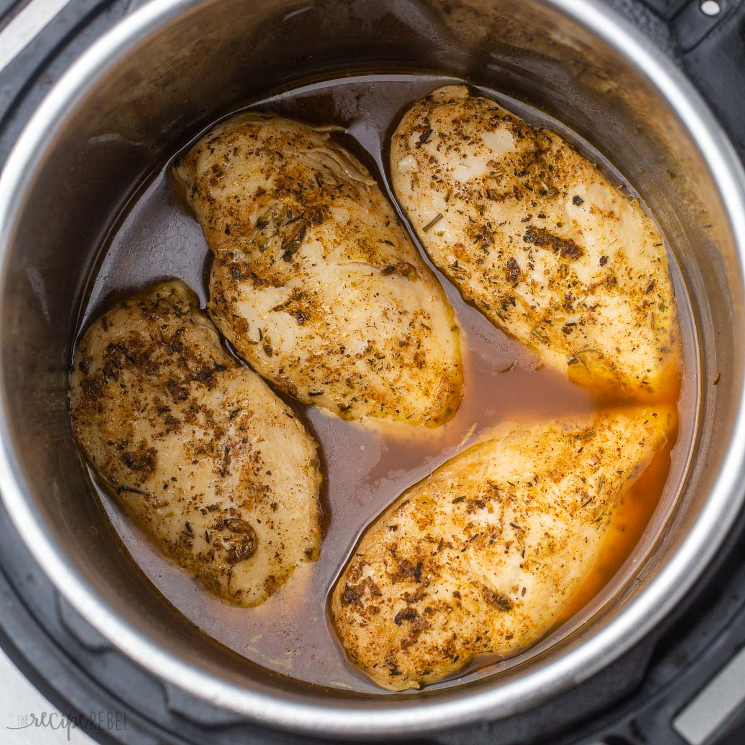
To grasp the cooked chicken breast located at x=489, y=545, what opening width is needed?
6.7 centimeters
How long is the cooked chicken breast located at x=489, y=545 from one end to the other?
14.0 centimeters
